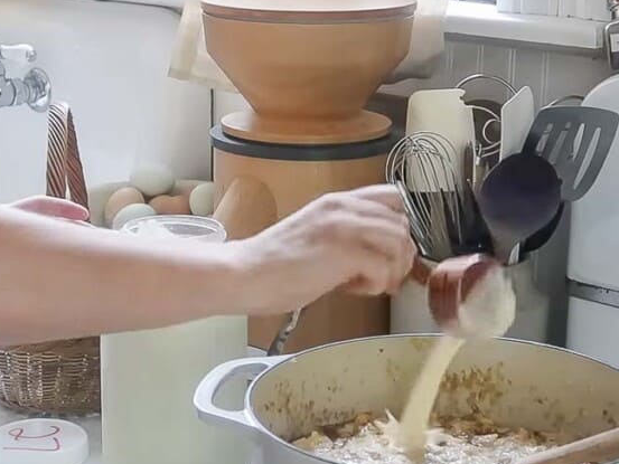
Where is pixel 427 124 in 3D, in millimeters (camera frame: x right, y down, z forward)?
(103, -94, 1140)

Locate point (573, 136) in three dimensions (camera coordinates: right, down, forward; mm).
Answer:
(210, -76, 1044)

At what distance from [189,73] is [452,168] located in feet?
1.33

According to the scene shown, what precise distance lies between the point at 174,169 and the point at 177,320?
945 mm

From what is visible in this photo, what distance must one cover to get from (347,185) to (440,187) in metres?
0.12

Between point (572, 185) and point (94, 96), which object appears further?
point (94, 96)

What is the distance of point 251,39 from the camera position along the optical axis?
1.15m

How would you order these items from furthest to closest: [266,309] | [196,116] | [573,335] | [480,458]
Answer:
[196,116]
[573,335]
[480,458]
[266,309]

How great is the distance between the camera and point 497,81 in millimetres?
1210

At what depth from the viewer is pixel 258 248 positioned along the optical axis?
647mm

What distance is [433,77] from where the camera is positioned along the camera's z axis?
128 centimetres

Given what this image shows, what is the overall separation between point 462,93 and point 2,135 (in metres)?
0.96

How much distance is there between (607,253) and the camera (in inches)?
42.2

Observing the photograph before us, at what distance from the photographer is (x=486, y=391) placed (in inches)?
38.9

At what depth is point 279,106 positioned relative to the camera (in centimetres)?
119

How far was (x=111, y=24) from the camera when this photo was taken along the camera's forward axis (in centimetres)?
163

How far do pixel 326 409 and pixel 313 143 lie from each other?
11.9 inches

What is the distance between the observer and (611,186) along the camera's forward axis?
1.06m

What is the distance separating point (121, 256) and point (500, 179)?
0.48 metres

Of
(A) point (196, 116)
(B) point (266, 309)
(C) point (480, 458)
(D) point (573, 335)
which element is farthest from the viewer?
(A) point (196, 116)

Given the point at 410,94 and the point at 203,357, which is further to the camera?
the point at 410,94

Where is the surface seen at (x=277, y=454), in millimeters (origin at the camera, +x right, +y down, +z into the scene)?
(-19, 133, 769)

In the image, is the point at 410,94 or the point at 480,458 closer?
the point at 480,458
